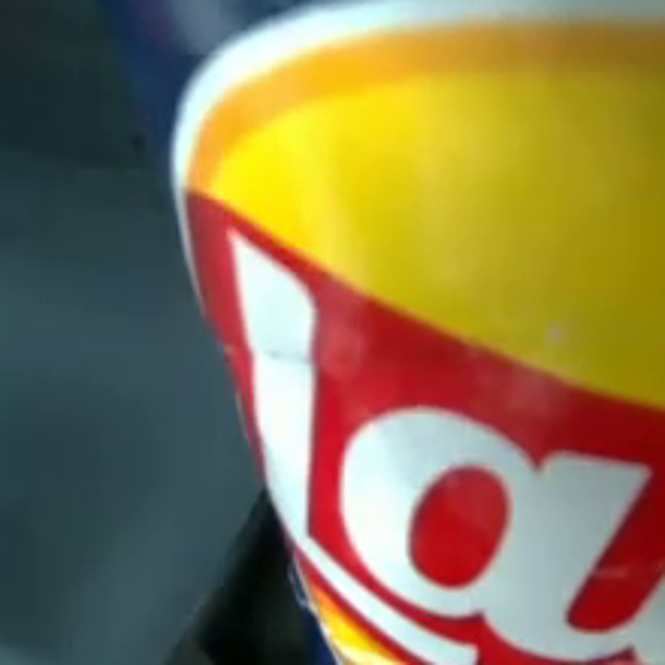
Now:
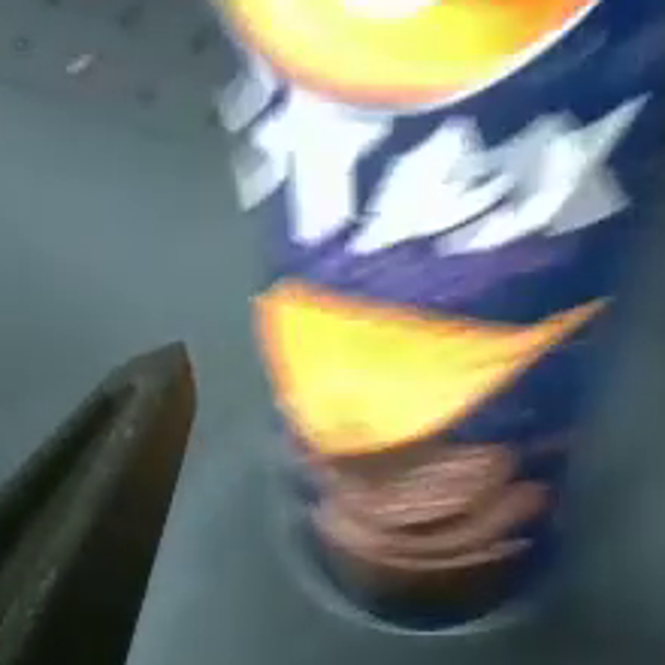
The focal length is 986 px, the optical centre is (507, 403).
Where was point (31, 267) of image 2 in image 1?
[64, 385]
